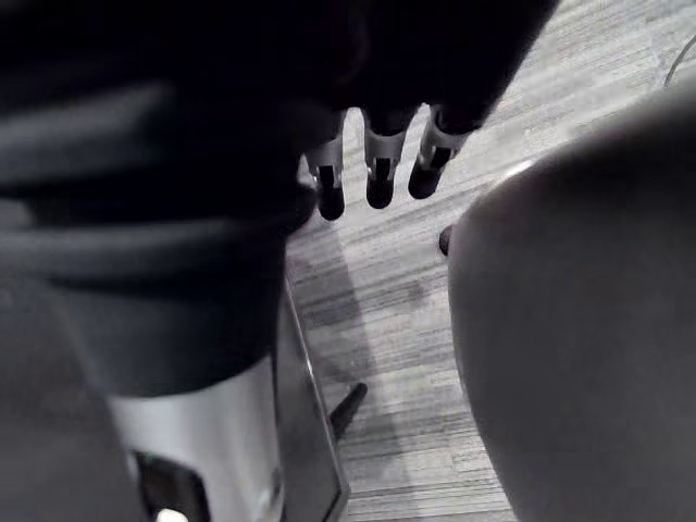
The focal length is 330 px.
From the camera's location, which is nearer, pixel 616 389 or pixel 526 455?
pixel 616 389

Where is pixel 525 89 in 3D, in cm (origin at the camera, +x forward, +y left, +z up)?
(53.0, -30.2, 29.5)

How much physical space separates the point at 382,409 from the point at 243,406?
626 mm

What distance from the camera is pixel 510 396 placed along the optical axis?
0.427ft

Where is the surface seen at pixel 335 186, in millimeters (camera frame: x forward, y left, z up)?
(154, 2, 40)

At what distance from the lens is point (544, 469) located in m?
0.12

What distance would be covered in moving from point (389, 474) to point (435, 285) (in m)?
0.38

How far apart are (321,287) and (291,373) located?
1.004 ft

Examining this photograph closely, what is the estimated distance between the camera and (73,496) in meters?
0.17

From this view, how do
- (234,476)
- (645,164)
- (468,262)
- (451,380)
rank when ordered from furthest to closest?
1. (451,380)
2. (468,262)
3. (645,164)
4. (234,476)

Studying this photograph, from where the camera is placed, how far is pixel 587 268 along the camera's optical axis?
9.9cm

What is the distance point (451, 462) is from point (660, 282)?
0.62 meters

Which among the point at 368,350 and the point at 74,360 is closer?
the point at 74,360

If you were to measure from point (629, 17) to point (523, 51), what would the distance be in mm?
652

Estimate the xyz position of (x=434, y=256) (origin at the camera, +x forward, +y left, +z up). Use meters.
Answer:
(0.590, -0.172, 0.030)

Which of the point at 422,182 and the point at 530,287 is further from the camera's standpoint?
the point at 422,182

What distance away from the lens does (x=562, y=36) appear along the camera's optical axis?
0.51 meters

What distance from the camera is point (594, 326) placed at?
0.10 meters

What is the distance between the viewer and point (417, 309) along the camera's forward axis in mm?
604

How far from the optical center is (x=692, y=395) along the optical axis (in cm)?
7.6

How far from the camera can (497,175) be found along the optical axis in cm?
54.7

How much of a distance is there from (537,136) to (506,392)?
536 millimetres

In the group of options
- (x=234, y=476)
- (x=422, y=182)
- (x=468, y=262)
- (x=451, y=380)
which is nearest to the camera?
(x=234, y=476)
